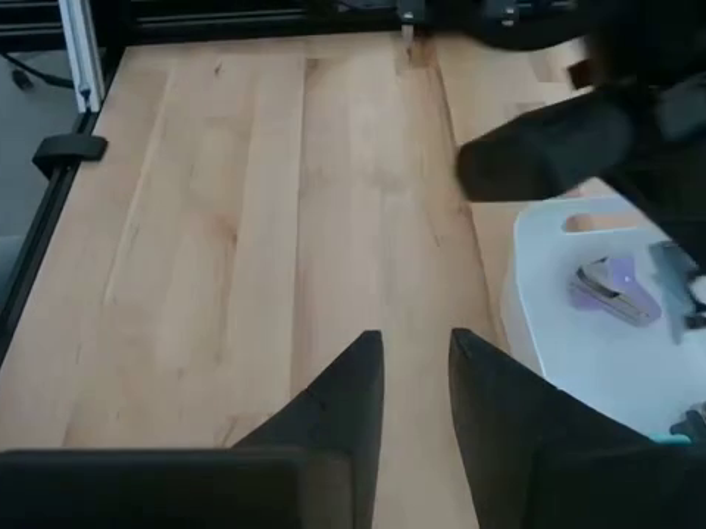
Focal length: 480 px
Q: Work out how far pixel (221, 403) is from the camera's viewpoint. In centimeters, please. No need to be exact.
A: 30
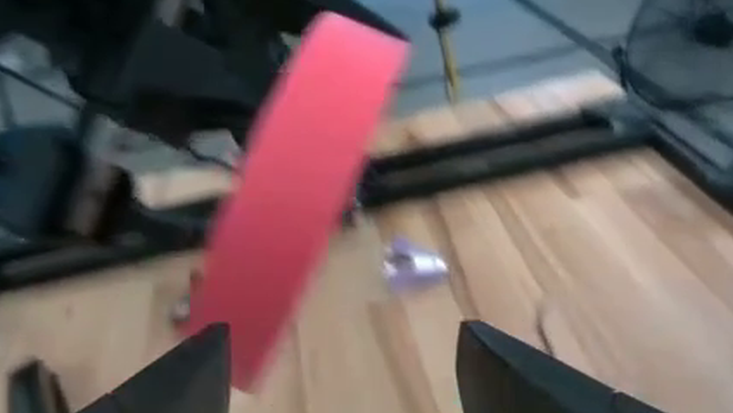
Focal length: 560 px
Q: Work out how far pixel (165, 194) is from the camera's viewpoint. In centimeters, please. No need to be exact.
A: 68
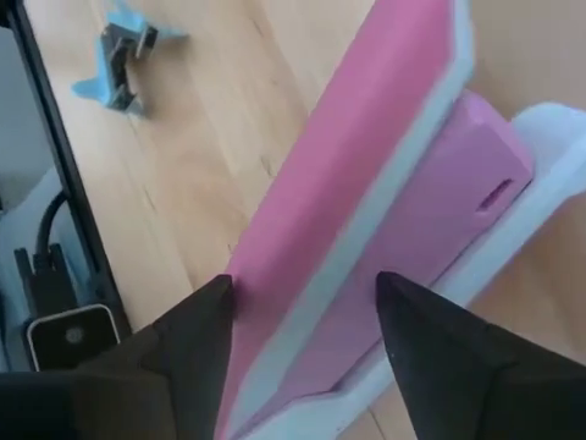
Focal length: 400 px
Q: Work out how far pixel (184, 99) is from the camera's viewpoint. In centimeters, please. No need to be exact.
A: 16
